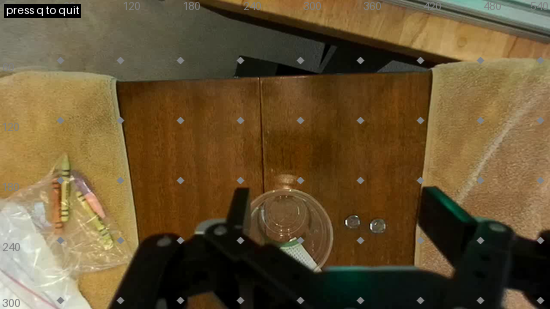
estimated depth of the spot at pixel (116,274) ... 0.432m
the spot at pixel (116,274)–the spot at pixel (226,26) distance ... 0.976m
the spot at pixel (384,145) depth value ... 0.411m
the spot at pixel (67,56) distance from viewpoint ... 1.198m
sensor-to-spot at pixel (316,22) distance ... 0.406m
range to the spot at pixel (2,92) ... 0.419m
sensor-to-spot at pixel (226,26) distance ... 1.167m
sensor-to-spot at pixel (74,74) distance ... 0.420m
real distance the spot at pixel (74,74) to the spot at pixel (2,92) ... 0.099m
